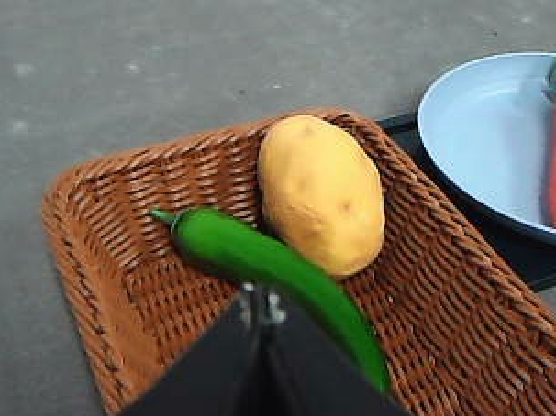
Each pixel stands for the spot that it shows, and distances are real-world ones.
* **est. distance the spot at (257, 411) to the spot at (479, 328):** 30.0 centimetres
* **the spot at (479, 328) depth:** 40.0 centimetres
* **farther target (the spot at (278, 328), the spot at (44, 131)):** The spot at (44, 131)
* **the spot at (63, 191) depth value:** 42.5 centimetres
